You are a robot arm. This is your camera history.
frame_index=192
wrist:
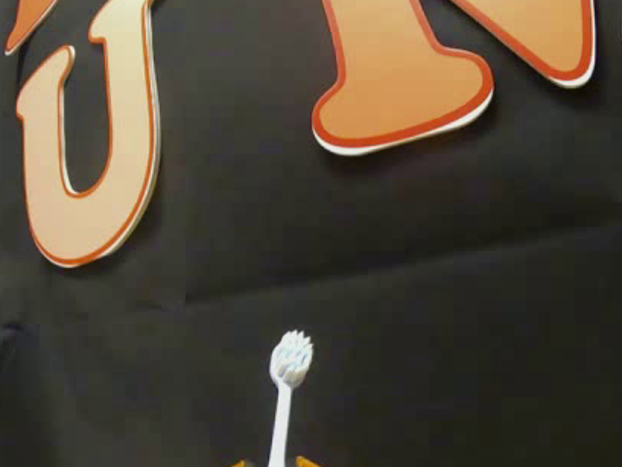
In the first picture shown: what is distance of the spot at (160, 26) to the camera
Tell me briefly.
About 407 millimetres.
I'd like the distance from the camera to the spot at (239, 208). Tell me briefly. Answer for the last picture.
Depth: 351 millimetres.
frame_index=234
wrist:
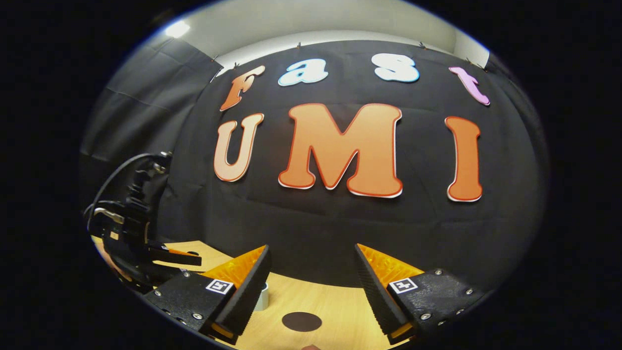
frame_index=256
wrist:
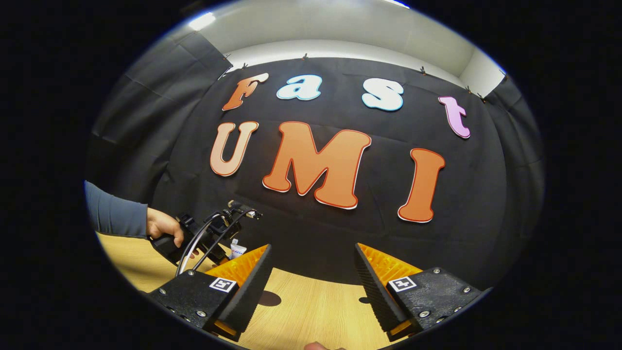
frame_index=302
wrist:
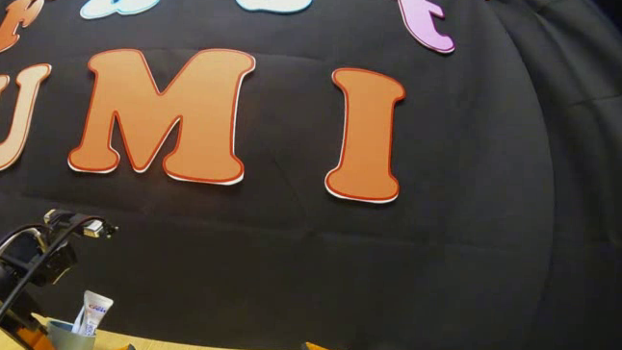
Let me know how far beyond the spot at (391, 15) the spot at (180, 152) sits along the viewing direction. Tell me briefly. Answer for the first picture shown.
It's 85 millimetres deeper.
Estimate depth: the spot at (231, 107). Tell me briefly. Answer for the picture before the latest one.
Close to 716 millimetres.
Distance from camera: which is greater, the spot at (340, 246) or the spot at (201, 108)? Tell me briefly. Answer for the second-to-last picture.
It's the spot at (201, 108).
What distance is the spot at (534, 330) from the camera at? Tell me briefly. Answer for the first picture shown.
Roughly 253 millimetres from the viewpoint.
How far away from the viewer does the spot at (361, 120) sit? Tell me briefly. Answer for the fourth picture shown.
Looks like 598 millimetres.
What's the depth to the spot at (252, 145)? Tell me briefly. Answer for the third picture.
622 millimetres from the camera.
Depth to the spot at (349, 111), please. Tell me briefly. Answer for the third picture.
541 millimetres from the camera.
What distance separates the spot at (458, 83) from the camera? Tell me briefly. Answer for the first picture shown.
276 millimetres, roughly.
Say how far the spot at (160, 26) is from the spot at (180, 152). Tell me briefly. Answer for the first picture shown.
~155 millimetres
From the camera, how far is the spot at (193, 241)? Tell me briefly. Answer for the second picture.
573 millimetres from the camera.
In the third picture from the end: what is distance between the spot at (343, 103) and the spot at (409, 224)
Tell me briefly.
It's about 457 millimetres.
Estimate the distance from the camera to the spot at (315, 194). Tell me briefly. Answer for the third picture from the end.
I'd estimate 451 millimetres.
